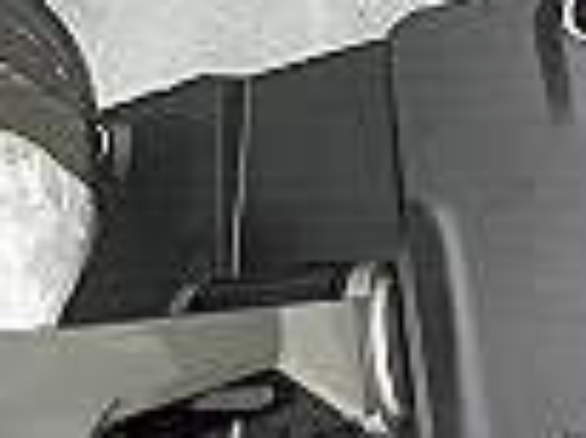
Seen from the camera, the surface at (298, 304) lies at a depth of 313 millimetres.
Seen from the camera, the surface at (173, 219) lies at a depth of 559 millimetres.
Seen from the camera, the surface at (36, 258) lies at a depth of 307 millimetres.
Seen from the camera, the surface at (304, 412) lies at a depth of 282 millimetres.
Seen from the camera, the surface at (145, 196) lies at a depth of 582 millimetres.
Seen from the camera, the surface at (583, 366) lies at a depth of 361 millimetres.
